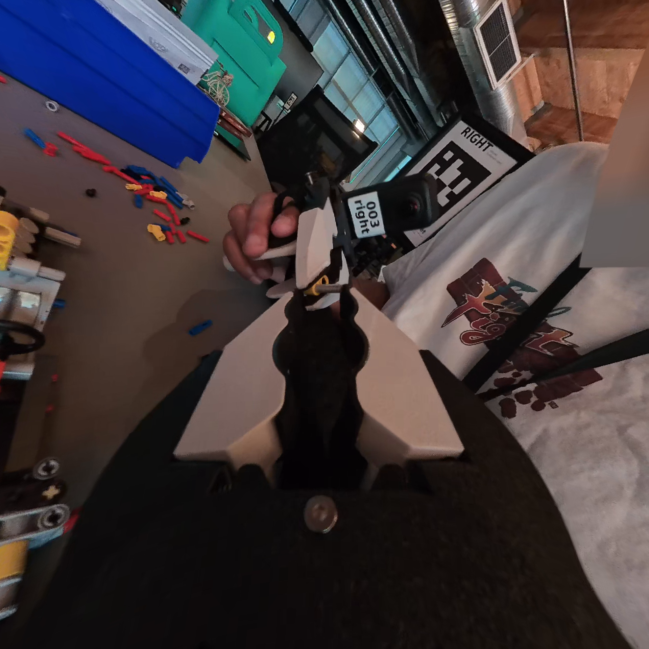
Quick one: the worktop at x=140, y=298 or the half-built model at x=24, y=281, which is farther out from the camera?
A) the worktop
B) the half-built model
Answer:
A)
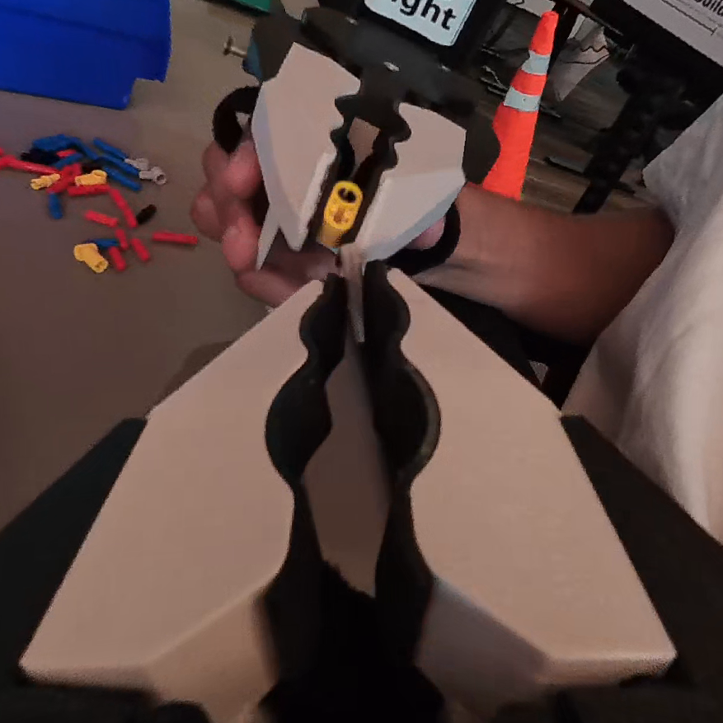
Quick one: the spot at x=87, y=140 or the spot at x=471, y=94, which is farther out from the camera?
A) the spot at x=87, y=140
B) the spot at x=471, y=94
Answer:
A)
